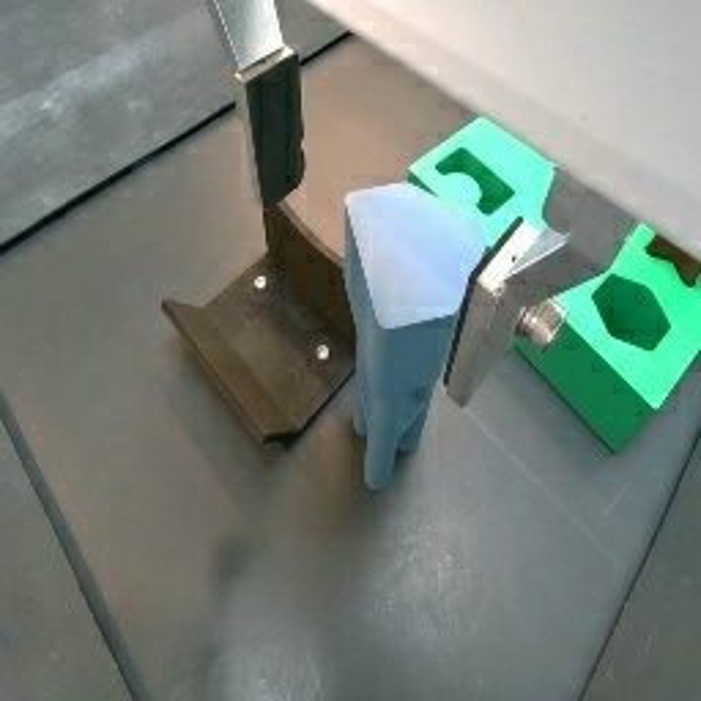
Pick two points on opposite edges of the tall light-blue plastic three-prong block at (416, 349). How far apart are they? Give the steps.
Real span ≈ 14.1 cm
Endpoints: (416, 190), (416, 444)
Span in pixels = 444 - 190 = 254 px
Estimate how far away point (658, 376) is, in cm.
27.9
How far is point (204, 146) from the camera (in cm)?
45.6
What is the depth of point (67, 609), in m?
0.243
